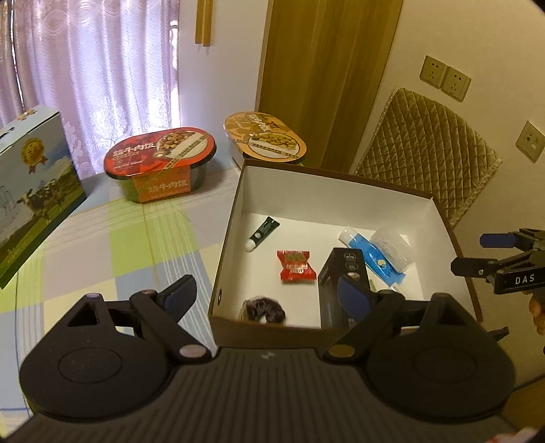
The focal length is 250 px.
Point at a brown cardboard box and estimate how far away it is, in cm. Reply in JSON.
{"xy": [392, 189], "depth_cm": 39.0}
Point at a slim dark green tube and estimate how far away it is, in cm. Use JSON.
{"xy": [262, 232], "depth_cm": 42.0}
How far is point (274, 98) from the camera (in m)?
0.60
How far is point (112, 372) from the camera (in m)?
0.04
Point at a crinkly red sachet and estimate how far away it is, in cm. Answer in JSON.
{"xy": [295, 266], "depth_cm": 35.6}
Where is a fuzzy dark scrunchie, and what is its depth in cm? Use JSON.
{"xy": [264, 308], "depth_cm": 30.6}
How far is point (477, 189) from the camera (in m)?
0.54
